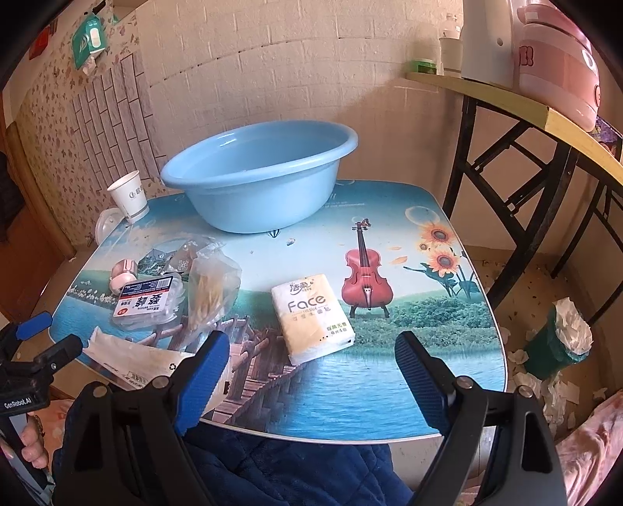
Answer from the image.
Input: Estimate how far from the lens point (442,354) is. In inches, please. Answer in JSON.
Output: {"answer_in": 6.2}
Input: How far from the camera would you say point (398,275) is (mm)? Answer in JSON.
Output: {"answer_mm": 221}
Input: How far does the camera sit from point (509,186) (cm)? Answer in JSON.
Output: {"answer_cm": 63.5}
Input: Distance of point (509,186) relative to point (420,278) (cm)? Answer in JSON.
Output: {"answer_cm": 83.4}
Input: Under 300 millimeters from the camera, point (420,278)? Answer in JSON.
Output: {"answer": true}
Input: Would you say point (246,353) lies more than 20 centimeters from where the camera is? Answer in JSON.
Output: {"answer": false}
